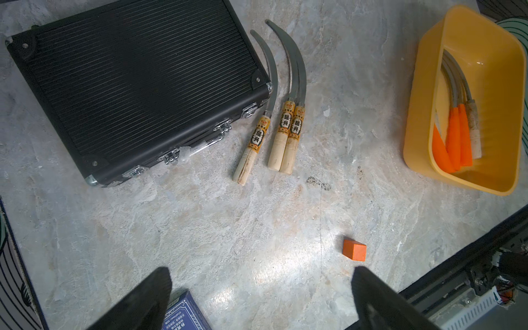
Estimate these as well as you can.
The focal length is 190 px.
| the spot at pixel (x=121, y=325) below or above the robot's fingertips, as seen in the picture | below |
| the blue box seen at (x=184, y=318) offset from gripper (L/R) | left 0.121 meters |
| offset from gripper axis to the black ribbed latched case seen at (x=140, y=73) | left 0.170 meters / up 0.082 meters |
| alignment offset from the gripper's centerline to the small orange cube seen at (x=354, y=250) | right 0.181 meters / down 0.204 meters |
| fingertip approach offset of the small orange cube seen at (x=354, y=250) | 0.188 meters |
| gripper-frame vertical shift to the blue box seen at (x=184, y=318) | down 0.244 meters |
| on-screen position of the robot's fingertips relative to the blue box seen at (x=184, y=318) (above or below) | above |
